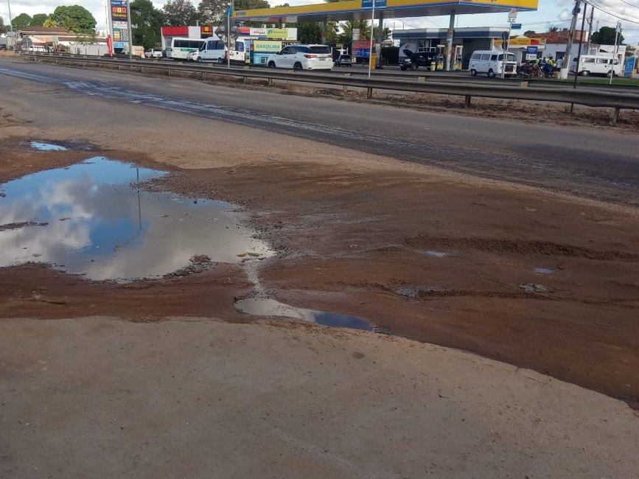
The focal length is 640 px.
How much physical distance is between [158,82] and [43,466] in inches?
1412

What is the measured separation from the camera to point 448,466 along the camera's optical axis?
3444mm

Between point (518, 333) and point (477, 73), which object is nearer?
point (518, 333)

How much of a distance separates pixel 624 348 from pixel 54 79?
40.3 meters

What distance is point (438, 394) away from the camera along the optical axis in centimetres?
413

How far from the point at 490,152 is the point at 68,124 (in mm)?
11786

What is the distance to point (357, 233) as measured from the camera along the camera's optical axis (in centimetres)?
790

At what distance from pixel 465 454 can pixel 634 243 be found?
16.2ft

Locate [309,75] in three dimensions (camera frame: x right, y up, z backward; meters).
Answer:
(-0.49, 8.14, -31.74)

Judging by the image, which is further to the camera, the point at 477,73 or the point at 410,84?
the point at 477,73

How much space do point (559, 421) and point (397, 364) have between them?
3.58 ft

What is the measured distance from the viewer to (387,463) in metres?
3.43

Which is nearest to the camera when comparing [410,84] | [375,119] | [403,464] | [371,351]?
[403,464]

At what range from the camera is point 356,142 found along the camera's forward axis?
14864 mm

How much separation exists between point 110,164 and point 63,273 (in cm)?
628

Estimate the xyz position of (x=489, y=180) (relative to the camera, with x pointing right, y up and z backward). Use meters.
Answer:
(2.78, 0.96, -10.69)

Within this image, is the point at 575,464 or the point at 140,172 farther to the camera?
the point at 140,172

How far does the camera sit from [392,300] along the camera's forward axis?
5.85 metres

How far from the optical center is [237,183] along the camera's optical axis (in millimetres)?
10575

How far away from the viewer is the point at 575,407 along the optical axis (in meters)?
4.08

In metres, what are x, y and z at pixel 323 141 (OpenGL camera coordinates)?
(0.08, 2.31, -15.04)

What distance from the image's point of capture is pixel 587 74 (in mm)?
62403

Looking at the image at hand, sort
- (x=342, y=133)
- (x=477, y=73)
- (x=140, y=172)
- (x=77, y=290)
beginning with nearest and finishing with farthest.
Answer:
1. (x=77, y=290)
2. (x=140, y=172)
3. (x=342, y=133)
4. (x=477, y=73)
